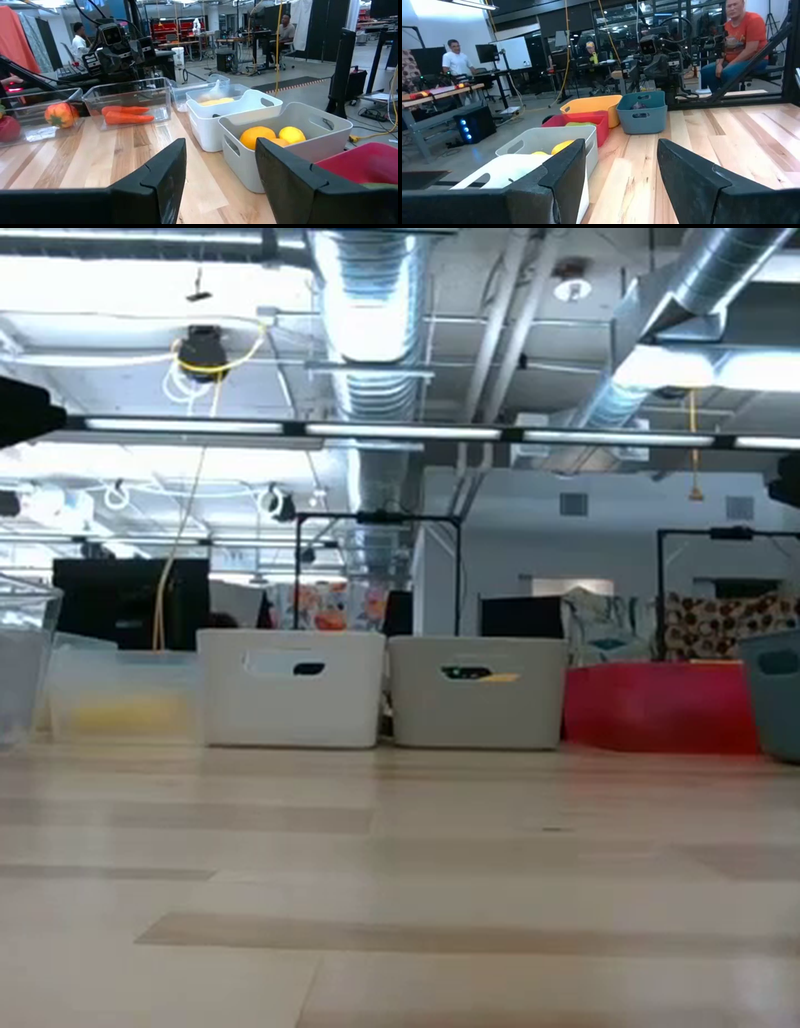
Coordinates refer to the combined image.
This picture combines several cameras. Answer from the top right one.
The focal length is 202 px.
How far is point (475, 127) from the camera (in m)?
3.23
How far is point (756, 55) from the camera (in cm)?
62.2
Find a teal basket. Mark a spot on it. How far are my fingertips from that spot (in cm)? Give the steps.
Where the fingertips would meet: at (621, 149), depth ≈ 11.0 cm
Teal basket: at (643, 112), depth ≈ 54.5 cm
Forward = object depth - fingertip depth = 54.5 - 11.0 = 43.5 cm
Right of the fingertips ≈ 9.9 cm
Down from the fingertips ≈ -2.3 cm
Total distance = √(forward² + right² + down²) = √(43.5² + 9.9² + (-2.3)²) = 44.7 cm
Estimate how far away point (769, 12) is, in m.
3.14
